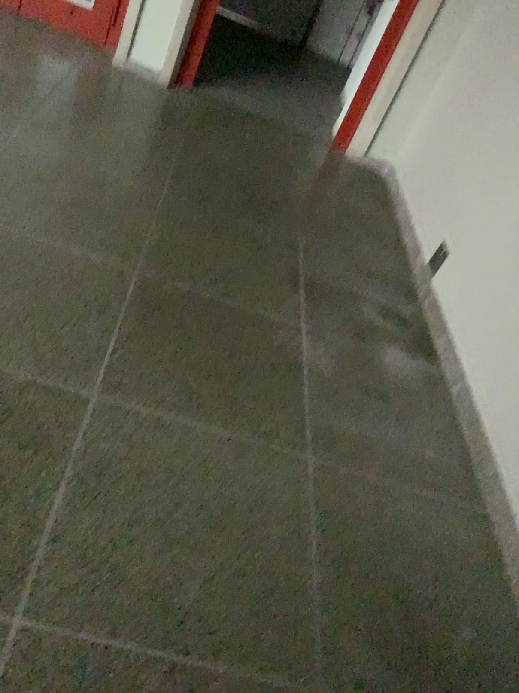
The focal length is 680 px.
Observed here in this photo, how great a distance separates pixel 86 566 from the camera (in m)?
1.56

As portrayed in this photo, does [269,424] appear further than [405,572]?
Yes

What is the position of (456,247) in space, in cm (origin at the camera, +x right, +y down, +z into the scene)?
(91, -46, 313)

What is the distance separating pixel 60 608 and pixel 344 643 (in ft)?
2.18

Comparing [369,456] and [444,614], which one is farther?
[369,456]

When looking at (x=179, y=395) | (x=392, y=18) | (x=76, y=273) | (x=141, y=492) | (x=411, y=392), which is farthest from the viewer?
(x=392, y=18)

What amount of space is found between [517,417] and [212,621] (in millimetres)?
1241

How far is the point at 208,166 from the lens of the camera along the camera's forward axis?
341cm

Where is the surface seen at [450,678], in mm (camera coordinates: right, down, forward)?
(461, 801, 1686)

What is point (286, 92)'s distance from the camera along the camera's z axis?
190 inches

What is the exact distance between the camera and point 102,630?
1.46 meters

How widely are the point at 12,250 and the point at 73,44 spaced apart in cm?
226

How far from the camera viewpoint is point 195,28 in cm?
396

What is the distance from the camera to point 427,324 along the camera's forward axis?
2.96 metres

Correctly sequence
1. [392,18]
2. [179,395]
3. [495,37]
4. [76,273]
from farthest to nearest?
[392,18], [495,37], [76,273], [179,395]

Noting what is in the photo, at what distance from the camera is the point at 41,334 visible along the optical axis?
2.05m

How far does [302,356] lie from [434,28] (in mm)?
2493

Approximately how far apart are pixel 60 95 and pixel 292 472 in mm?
2414

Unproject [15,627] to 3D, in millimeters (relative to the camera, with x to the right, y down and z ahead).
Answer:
(-487, 559, 1389)

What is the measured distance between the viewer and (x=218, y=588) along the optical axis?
164 cm

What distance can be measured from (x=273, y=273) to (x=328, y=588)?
142cm

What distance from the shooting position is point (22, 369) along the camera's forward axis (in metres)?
1.92

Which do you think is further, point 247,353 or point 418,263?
point 418,263
